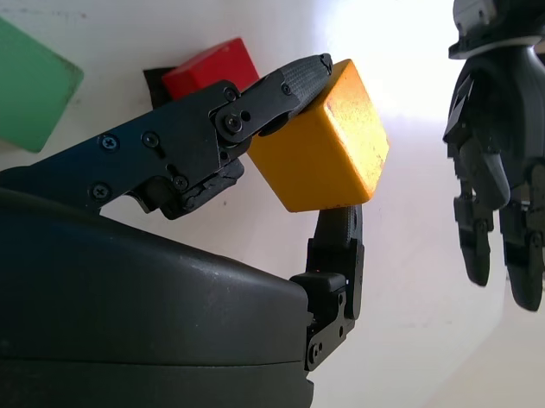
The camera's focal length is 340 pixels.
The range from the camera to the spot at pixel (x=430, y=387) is 59.9 centimetres.
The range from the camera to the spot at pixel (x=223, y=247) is 28.9 centimetres.
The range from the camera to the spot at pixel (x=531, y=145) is 23.8 centimetres.
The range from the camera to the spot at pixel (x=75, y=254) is 5.3 centimetres.
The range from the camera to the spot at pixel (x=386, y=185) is 40.6 centimetres.
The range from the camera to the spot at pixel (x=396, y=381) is 51.9 centimetres.
